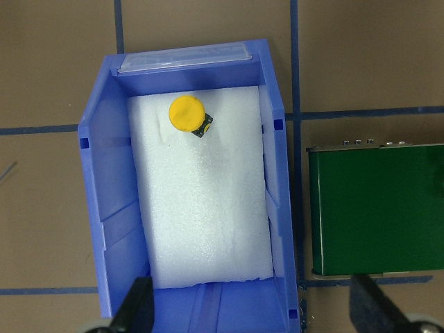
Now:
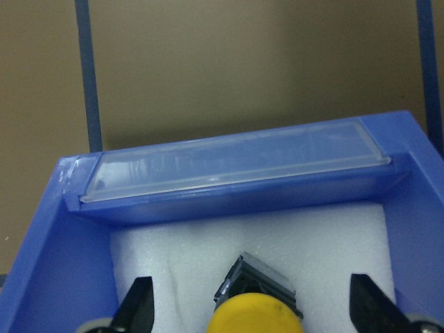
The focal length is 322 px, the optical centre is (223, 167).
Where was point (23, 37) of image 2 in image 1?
out of view
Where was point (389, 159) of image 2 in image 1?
[251, 56]
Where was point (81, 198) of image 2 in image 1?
[118, 70]
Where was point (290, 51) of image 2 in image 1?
[221, 11]
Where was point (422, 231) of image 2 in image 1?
[261, 86]
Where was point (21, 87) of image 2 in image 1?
[77, 23]
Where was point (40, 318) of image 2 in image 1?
[104, 110]
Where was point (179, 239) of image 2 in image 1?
[161, 101]
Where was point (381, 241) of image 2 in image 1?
[256, 103]
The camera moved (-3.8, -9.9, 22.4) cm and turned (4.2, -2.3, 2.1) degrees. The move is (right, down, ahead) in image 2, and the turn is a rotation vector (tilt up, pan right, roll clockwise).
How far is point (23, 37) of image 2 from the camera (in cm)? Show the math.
In image 1: out of view, so can't triangulate
Estimated depth ≈ 23.8 cm
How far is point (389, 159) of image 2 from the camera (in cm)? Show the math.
In image 1: (251, 56)
Lens distortion: small
Corrected for the turn = (251, 56) rotated by (-4.2, 2.3, -2.1) degrees = (260, 80)
Shift in x = 260 − 389 = -129 px
Pixels from centre = 260 − 223 = 37 px
Depth = (focal length × move right − pixels from centre × move ahead) / shift = (322 × (-3.8) − 37 × 22.4) / (-129) = (-1223.6 − 828.8) / (-129) = -2052.4 / (-129) = 15.9 cm
